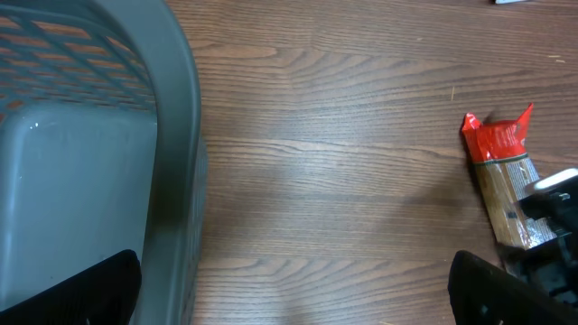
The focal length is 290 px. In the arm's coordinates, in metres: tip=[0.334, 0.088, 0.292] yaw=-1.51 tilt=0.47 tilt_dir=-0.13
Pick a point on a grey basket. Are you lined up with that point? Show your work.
Grey basket: at (105, 93)
Where the gripper would land: (267, 188)
Offset right in the picture ≈ -0.163 m
Offset up in the picture ≈ 0.101 m
Picture right, in the arm's axes = (cos(yaw), sin(yaw)) = (cos(-1.51), sin(-1.51)) = (0.061, -0.998)
Picture up, in the arm's axes = (-sin(yaw), cos(yaw)) = (0.998, 0.061)
Move = offset right * picture right + offset up * picture up = -0.163 * (0.061, -0.998) + 0.101 * (0.998, 0.061) = (0.091, 0.169) m
Target = tip + move = (0.334, 0.088) + (0.091, 0.169) = (0.425, 0.257) m
Length of the move = sqrt(0.091^2 + 0.169^2) = 0.192 m
Lined up (within 0.02 m)? 0.192 >= 0.02, so no
